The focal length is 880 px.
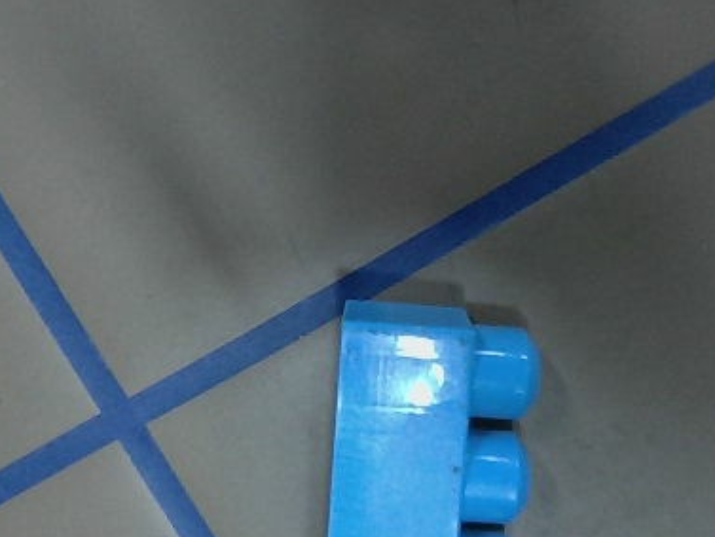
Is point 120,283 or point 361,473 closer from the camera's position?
point 361,473

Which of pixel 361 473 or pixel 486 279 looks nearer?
pixel 361 473

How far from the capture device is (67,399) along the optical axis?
0.280m

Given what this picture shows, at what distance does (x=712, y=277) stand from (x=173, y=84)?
174 millimetres

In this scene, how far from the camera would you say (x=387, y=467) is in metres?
0.247

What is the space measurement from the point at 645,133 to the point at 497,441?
0.332 ft

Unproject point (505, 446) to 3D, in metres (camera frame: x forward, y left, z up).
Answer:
(0.254, -0.043, -0.051)

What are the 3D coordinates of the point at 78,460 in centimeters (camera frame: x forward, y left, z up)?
(28.3, 8.8, -6.1)

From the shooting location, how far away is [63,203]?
27.1 centimetres

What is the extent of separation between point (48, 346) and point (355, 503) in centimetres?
10.8

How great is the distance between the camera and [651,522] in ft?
0.917

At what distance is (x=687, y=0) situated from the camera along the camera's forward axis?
25.4 centimetres

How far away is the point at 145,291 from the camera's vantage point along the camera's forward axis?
274 millimetres

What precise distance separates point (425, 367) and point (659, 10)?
12.5 centimetres

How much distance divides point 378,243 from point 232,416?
0.071m

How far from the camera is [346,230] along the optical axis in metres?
0.269

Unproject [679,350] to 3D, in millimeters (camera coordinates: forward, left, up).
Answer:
(270, -100, -25)

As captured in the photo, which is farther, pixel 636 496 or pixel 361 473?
pixel 636 496

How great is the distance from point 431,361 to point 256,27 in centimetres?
11.1

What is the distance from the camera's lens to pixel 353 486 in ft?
0.815

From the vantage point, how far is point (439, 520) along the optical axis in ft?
0.818
